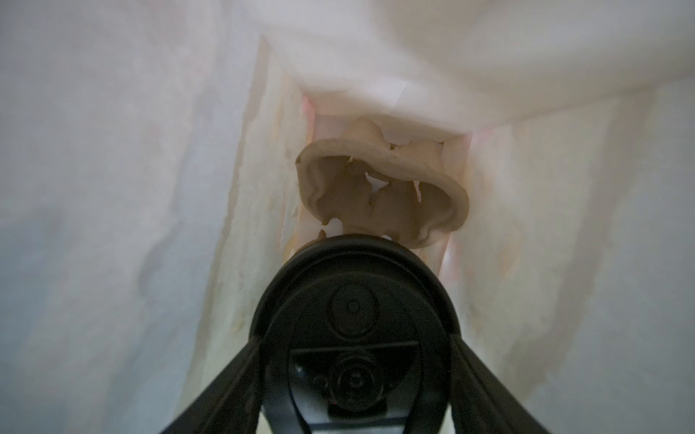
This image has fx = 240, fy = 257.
> Work out how far pixel column 503, row 418 is from the camera's viewpoint.
0.061 m
> Please tell me the depth of pixel column 280, row 314 as seen from the camera.
0.084 m
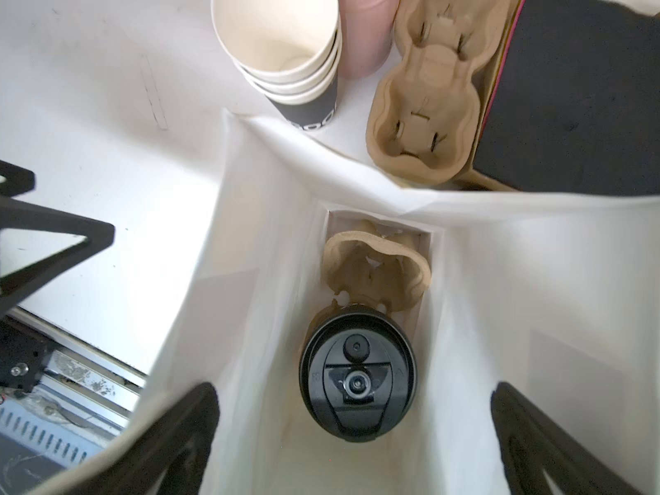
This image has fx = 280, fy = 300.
> Work out how far pixel column 459, row 147 is from the camera's viewpoint.
0.267 m
> Please tell me the depth of the lid located at column 358, row 377 as seen from the camera.
0.173 m
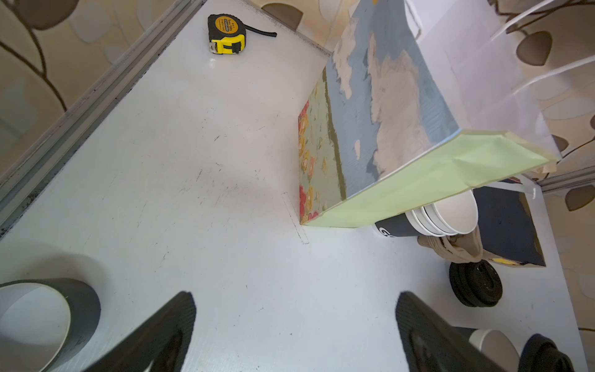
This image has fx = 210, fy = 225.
> Work out how far pixel column 189, row 36 is from the camera's viewpoint.
0.393 m
> Please tell me the depth of pixel column 511, row 98 as seen from the camera.
0.185 m
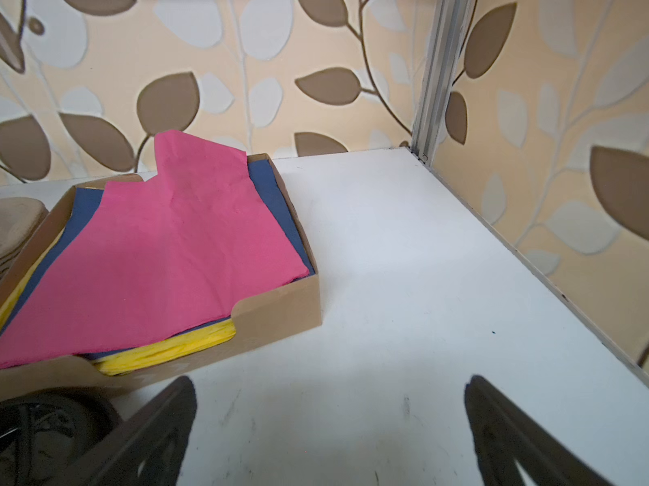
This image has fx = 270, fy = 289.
> Work out how far the brown cardboard tray located at column 280, row 311 is from the camera's viewpoint.
0.197 m
> Please tell me the depth of pixel column 386, row 391 as seen from the camera.
0.191 m
